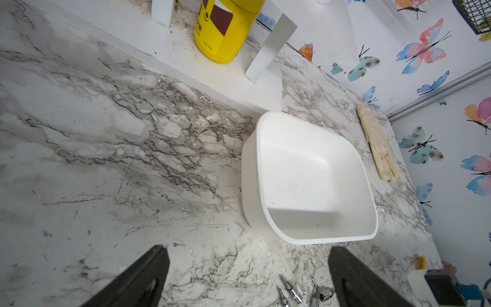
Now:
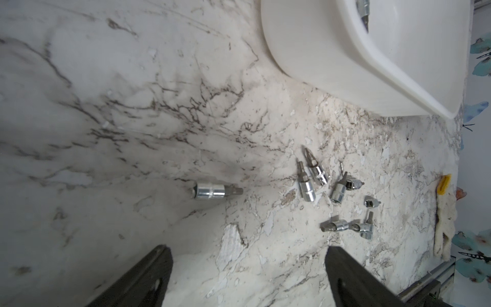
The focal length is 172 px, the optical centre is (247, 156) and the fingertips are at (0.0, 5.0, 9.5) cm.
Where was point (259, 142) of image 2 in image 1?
[250, 282]
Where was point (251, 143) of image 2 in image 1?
[245, 285]
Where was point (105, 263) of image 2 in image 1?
out of view
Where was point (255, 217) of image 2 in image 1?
out of view
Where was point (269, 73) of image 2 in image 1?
[251, 234]
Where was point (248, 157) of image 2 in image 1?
[244, 295]
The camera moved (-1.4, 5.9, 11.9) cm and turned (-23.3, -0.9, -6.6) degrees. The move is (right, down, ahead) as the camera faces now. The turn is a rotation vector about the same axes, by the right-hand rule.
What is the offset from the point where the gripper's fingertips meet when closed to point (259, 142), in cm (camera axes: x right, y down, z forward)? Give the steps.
In image 1: (250, 282)
Lens distortion: small, but non-square pixels can throw off triangulation
Depth by eye ≈ 13.1 cm
Right of the camera = (x − centre x) × depth ÷ focal length = (259 − 247) × 13.1 ÷ 172 = 0.9 cm
Down from the camera = (y − centre y) × depth ÷ focal length = (142 − 156) × 13.1 ÷ 172 = -1.1 cm
Offset = (right, down, depth) − fingertips = (0.9, -1.1, 13.1) − (0.0, 5.0, 9.5) = (0.9, -6.1, 3.6) cm
Between the fingers? no
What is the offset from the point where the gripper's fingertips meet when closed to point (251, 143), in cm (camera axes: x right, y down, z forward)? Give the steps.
In image 1: (245, 285)
Lens distortion: small, but non-square pixels can throw off triangulation
Depth by eye ≈ 12.7 cm
Right of the camera = (x − centre x) × depth ÷ focal length = (251 − 247) × 12.7 ÷ 172 = 0.3 cm
Down from the camera = (y − centre y) × depth ÷ focal length = (143 − 156) × 12.7 ÷ 172 = -1.0 cm
Offset = (right, down, depth) − fingertips = (0.3, -1.0, 12.7) − (0.0, 5.0, 9.5) = (0.3, -6.0, 3.2) cm
Between the fingers? no
